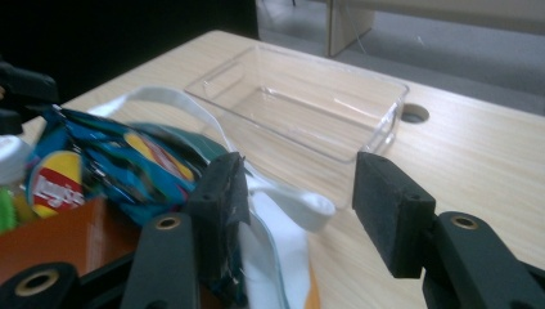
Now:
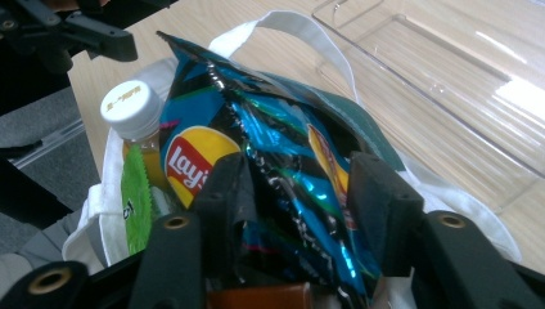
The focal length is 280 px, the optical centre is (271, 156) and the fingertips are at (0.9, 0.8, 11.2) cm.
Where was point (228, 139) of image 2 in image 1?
[79, 155]
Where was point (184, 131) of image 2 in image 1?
[47, 163]
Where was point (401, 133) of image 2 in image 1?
[270, 165]
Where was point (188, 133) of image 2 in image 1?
[47, 161]
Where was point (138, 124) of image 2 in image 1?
[5, 168]
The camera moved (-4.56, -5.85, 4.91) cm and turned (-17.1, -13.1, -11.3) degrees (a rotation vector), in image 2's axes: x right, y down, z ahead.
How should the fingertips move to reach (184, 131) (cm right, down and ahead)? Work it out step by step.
Match in image 1: (47, 163)
Lens distortion: small
With the camera's turn undone = (47, 163) rotated by (17.1, 13.1, 11.3) degrees = (138, 47)
Shift in y = 47 − 131 = -84 px
Pixels from centre = 47 − 156 = -109 px
Depth = (focal length × move down − pixels from centre × move ahead) ÷ shift = (280 × (-5.85) − (-109) × 4.91) ÷ (-84) = (-1638 − (-535.19)) ÷ (-84) = -1102.81 ÷ (-84) = 13.1 cm
Right of the camera = (x − centre x) × depth ÷ focal length = (184 − 271) × 13.1 ÷ 280 = -4.1 cm
Down from the camera = (y − centre y) × depth ÷ focal length = (131 − 156) × 13.1 ÷ 280 = -1.2 cm
Offset = (right, down, depth) − fingertips = (-4.1, -1.2, 13.1) − (0.9, 0.8, 11.2) = (-5.0, -2.0, 1.9) cm
If I closed now, would that point be between the fingertips? no
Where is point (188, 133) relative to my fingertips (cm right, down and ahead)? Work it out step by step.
Match in image 1: (47, 161)
Lens distortion: small
With the camera's turn undone = (47, 161) rotated by (17.1, 13.1, 11.3) degrees = (138, 45)
Shift in y = 45 − 133 = -88 px
Pixels from centre = 45 − 156 = -111 px
Depth = (focal length × move down − pixels from centre × move ahead) ÷ shift = (280 × (-5.85) − (-111) × 4.91) ÷ (-88) = (-1638 − (-545.01)) ÷ (-88) = -1092.99 ÷ (-88) = 12.4 cm
Right of the camera = (x − centre x) × depth ÷ focal length = (188 − 271) × 12.4 ÷ 280 = -3.7 cm
Down from the camera = (y − centre y) × depth ÷ focal length = (133 − 156) × 12.4 ÷ 280 = -1.0 cm
Offset = (right, down, depth) − fingertips = (-3.7, -1.0, 12.4) − (0.9, 0.8, 11.2) = (-4.6, -1.8, 1.2) cm
If I closed now, would that point be between the fingertips? no
